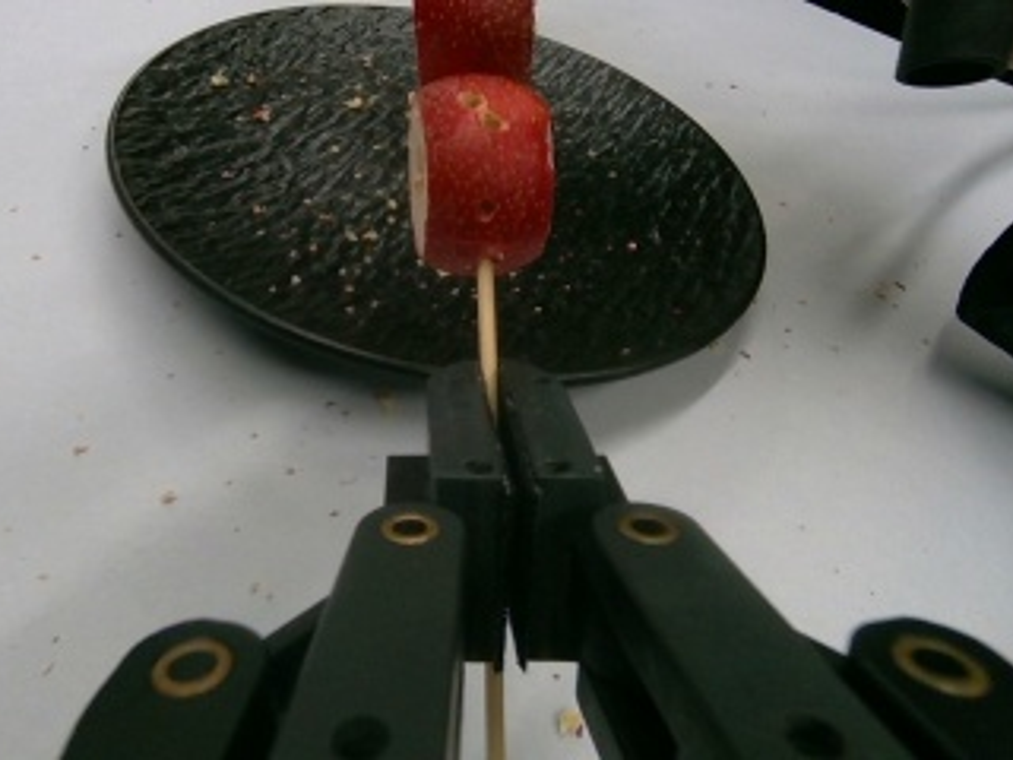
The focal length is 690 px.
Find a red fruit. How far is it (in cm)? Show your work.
Position in the image: (479, 121)
Opposite edges: (481, 77), (481, 258)
Apparent size = 258 - 77 = 181 px
Real size ≈ 2.5 cm
Depth = focal length · real size / apparent size = 690 · 2.5 / 181 = 9.5 cm
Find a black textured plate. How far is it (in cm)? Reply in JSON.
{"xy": [261, 121], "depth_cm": 23.4}
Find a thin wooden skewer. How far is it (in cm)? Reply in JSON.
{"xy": [489, 292], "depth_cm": 9.9}
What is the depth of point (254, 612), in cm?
13.7
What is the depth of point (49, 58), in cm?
26.2
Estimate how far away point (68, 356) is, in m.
0.171
